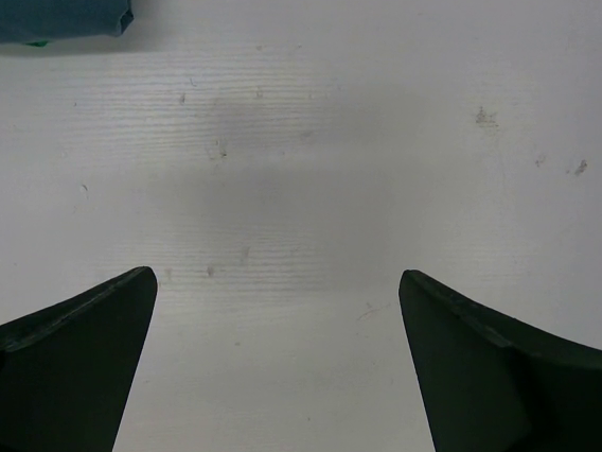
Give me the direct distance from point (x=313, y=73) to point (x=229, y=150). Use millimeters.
77 mm
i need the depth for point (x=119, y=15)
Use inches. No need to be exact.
8 in
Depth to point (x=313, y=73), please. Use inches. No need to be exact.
11 in
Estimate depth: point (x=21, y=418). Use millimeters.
75 mm
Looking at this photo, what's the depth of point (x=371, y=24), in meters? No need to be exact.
0.28 m
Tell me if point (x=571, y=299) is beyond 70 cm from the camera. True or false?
false
